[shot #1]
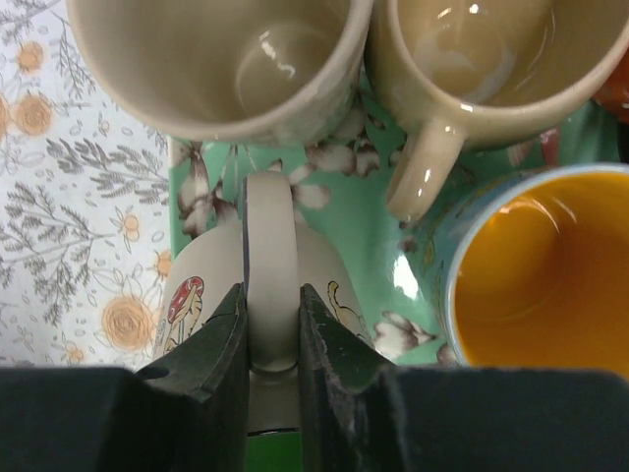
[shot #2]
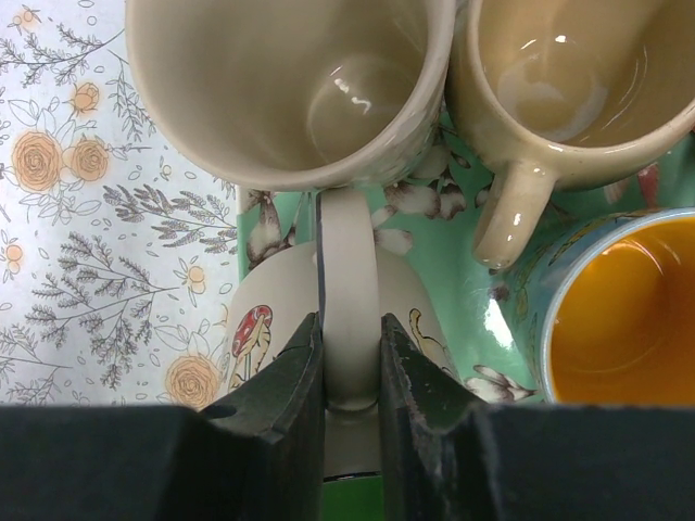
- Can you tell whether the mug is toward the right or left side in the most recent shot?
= right
